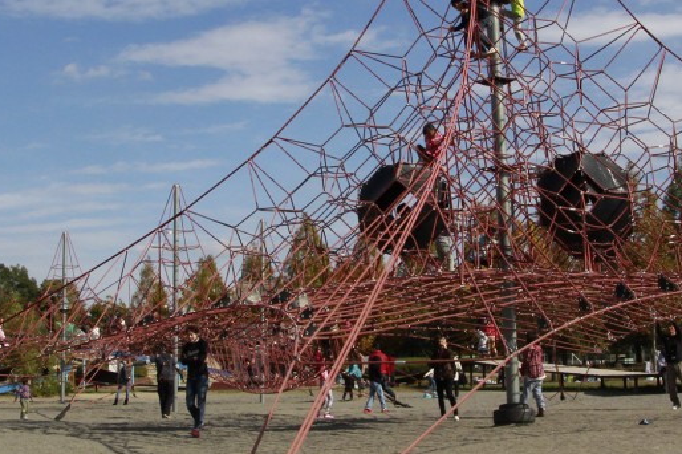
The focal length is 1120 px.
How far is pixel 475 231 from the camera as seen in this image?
513 inches

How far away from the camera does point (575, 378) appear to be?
3228cm

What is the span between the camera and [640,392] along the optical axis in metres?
26.7

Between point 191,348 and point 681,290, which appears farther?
point 191,348

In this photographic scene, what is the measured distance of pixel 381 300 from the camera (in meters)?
11.6

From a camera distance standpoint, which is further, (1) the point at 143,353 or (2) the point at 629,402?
(2) the point at 629,402

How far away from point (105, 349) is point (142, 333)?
1090 mm

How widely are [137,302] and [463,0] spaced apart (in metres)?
6.54

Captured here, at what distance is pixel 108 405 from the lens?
85.0 ft

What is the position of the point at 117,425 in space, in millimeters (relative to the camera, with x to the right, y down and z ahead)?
(-3713, 3283, 18792)

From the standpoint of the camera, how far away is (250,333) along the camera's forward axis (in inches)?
539

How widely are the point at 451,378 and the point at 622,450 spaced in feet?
21.7

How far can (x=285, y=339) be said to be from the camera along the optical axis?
492 inches

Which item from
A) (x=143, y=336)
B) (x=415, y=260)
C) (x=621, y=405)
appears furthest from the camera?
(x=621, y=405)

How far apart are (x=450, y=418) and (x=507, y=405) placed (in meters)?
1.92

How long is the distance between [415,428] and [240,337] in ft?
12.9

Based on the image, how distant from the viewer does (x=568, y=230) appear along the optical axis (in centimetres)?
1357

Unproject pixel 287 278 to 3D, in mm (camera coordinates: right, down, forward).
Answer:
(-616, 581, 12892)

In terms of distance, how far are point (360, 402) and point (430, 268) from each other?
44.5 ft

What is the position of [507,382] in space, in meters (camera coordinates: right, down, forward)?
(2.35, 2.20, 16.06)

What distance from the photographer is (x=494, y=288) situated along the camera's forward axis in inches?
537

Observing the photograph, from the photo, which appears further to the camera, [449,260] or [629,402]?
[629,402]

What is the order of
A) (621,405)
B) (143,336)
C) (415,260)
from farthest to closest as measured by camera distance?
(621,405)
(143,336)
(415,260)
